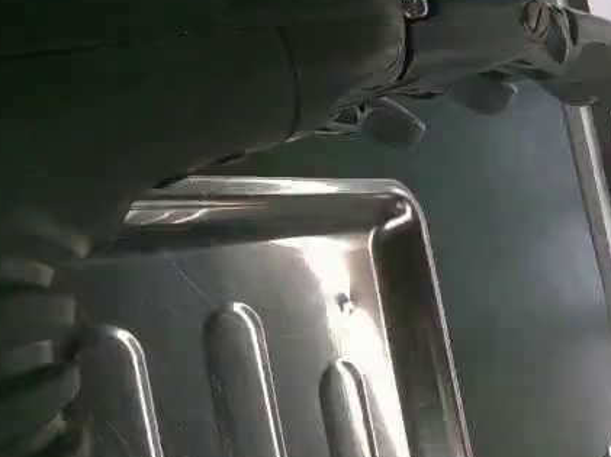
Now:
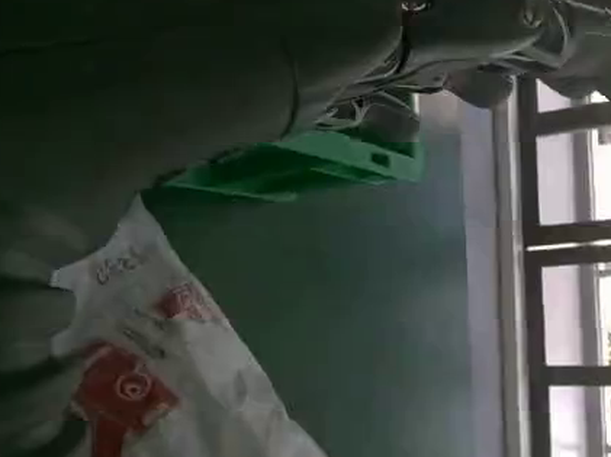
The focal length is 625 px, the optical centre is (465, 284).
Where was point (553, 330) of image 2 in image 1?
out of view
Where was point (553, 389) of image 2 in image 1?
out of view
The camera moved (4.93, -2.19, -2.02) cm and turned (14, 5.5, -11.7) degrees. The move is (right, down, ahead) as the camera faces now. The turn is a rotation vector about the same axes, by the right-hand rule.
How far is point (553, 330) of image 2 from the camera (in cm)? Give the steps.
Same point in image 1: out of view, so can't triangulate
Depth by eye ≈ 280.4 cm
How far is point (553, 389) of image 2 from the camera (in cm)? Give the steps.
Same point in image 1: out of view, so can't triangulate
Depth by eye ≈ 274.3 cm
